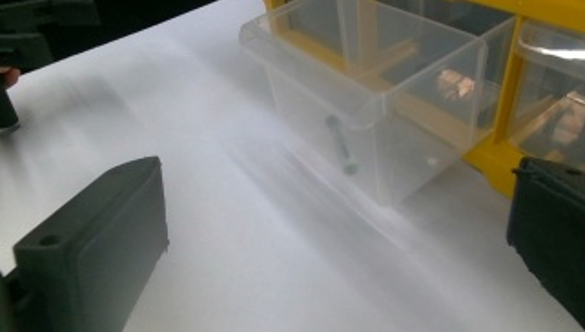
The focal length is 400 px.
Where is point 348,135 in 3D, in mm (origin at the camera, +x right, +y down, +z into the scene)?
(29, -16, 205)

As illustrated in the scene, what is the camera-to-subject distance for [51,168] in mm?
342

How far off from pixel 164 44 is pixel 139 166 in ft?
1.439

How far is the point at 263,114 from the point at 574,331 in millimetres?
256

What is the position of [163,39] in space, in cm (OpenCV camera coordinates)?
(-16.3, -16.0, 49.6)

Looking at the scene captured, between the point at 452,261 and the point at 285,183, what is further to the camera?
the point at 285,183

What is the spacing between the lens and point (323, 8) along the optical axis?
10.31 inches

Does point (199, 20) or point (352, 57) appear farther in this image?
point (199, 20)

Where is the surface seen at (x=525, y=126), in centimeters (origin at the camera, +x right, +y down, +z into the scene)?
(13.4, -2.3, 22.3)

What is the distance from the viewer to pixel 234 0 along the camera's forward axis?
54.4 cm

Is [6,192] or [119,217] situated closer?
[119,217]

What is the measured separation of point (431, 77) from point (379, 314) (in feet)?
0.396

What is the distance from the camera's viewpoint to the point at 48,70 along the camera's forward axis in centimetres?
48.9

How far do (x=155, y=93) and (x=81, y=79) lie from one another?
0.119 m

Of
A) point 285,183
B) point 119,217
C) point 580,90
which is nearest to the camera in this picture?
point 119,217

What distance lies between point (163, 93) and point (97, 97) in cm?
7.7

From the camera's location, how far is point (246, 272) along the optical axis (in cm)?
23.6

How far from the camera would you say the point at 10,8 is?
34.7 cm

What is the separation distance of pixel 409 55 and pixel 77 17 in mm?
314

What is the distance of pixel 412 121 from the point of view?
0.189 meters

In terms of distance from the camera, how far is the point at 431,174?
229 millimetres

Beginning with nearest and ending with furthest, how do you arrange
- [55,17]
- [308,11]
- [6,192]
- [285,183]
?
[308,11] → [285,183] → [6,192] → [55,17]

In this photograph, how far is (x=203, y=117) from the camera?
14.04 inches
